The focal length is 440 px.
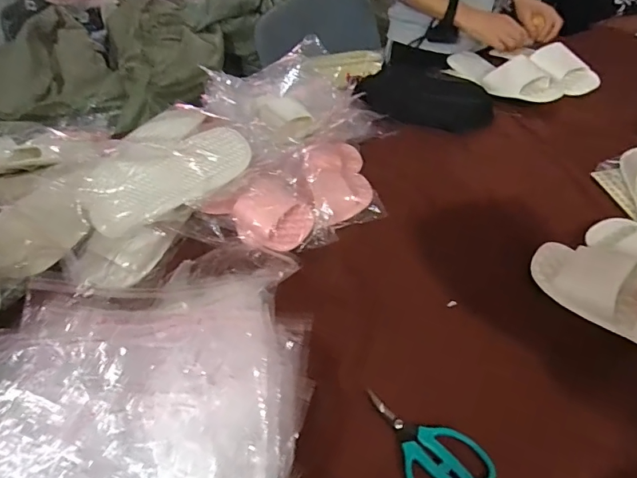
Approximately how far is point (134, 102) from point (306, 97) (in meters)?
0.574

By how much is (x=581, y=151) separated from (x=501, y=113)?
0.182 m

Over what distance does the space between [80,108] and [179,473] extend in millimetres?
1416

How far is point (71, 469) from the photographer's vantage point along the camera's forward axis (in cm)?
39.2

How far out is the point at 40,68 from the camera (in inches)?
62.38

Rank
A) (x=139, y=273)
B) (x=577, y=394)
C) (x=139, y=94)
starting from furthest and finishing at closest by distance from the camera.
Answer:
1. (x=139, y=94)
2. (x=139, y=273)
3. (x=577, y=394)

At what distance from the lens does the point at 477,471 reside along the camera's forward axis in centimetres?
45.1

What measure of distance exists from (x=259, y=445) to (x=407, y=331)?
0.275m

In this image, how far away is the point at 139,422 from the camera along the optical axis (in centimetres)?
41.6

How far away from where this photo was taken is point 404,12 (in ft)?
3.449

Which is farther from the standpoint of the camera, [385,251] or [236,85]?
[236,85]

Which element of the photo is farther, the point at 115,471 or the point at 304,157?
the point at 304,157

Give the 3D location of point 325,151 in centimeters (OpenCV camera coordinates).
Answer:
(1.4, -16.0, 79.9)

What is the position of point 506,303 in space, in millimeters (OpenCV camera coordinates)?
(256, 88, 592)

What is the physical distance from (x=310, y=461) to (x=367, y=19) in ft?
5.714

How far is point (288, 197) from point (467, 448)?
1.404ft

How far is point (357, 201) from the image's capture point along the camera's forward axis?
736mm

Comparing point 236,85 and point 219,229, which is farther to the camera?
point 236,85

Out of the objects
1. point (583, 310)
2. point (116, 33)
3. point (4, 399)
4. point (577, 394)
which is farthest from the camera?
point (116, 33)

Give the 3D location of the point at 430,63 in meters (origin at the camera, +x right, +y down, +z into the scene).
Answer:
(0.284, -0.443, 1.093)

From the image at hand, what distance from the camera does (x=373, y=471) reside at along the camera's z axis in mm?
469

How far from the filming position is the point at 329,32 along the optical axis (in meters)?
1.722

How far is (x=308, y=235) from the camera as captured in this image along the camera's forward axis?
0.681 m
